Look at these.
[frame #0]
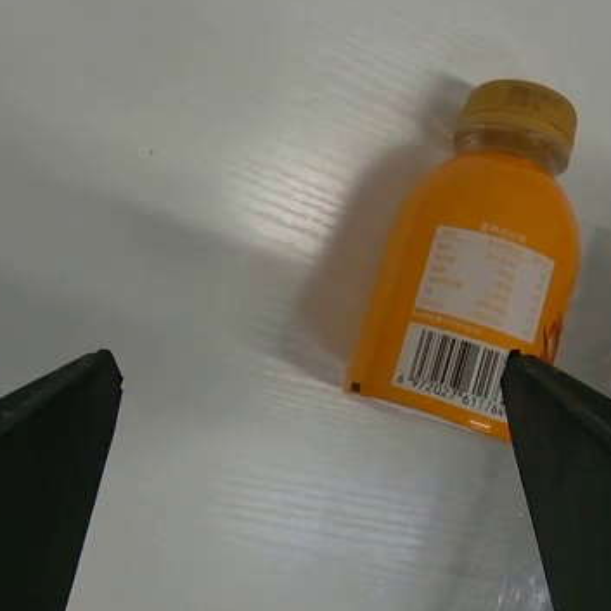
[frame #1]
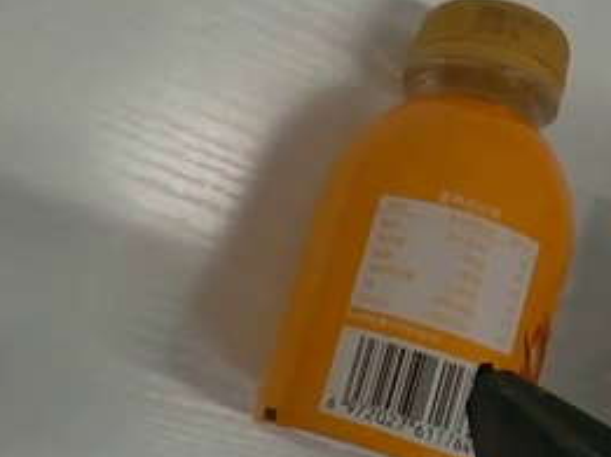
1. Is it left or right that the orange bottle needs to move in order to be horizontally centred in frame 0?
left
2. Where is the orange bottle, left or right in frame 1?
right
